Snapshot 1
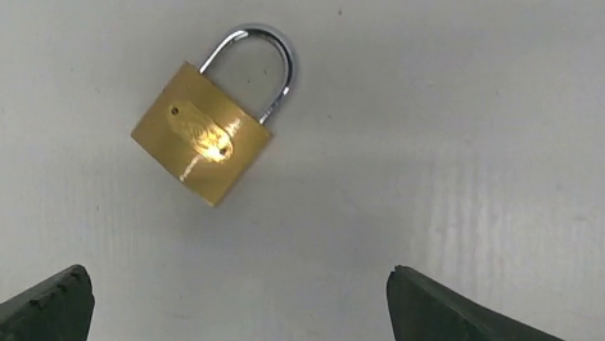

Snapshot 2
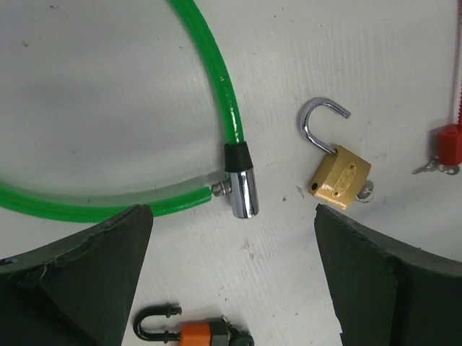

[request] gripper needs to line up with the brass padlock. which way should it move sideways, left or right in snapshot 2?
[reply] right
